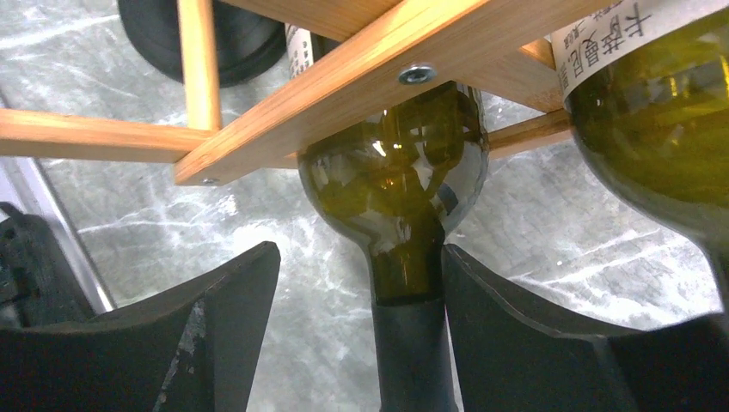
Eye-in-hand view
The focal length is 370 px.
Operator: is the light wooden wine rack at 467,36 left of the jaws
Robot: no
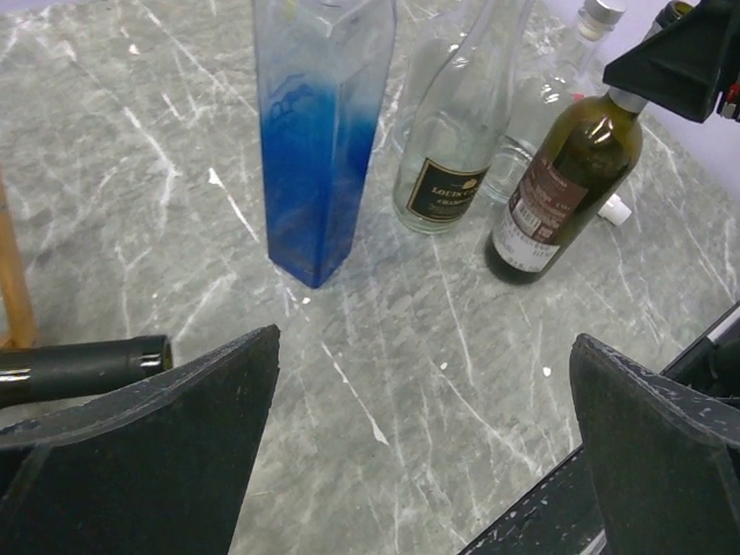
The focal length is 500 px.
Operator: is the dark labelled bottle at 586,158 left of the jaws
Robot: no
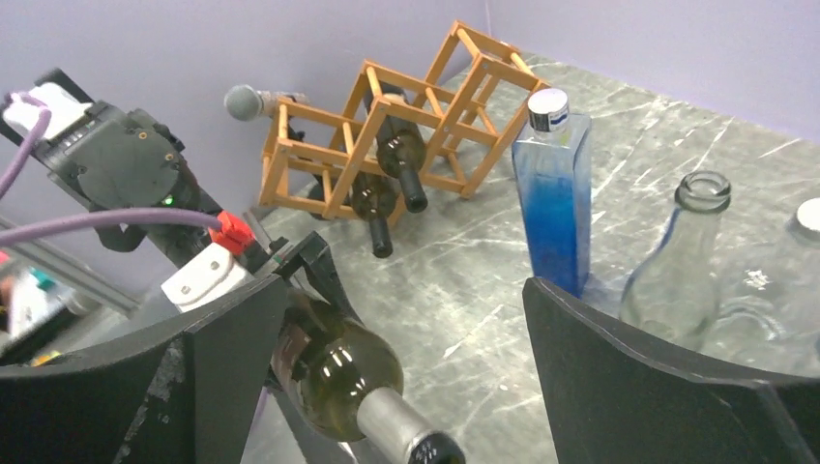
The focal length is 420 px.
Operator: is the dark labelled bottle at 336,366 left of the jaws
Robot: yes
